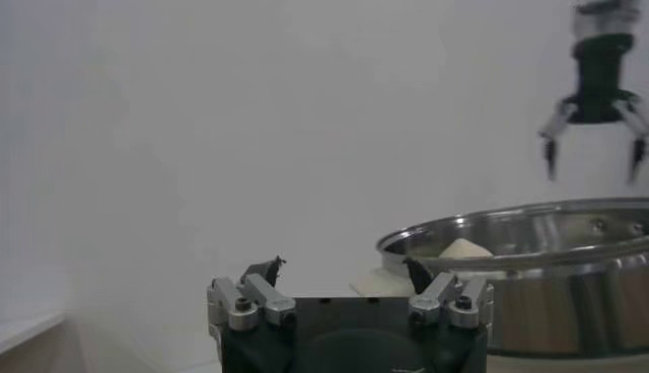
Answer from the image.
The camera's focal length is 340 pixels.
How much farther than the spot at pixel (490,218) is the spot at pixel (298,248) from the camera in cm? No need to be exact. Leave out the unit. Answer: 20
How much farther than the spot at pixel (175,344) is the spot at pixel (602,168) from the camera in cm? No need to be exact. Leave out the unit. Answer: 16
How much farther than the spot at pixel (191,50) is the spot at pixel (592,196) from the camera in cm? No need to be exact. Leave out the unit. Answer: 15
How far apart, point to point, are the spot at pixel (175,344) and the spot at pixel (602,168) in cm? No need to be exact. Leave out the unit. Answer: 101
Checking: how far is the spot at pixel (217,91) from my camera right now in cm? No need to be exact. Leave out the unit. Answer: 64
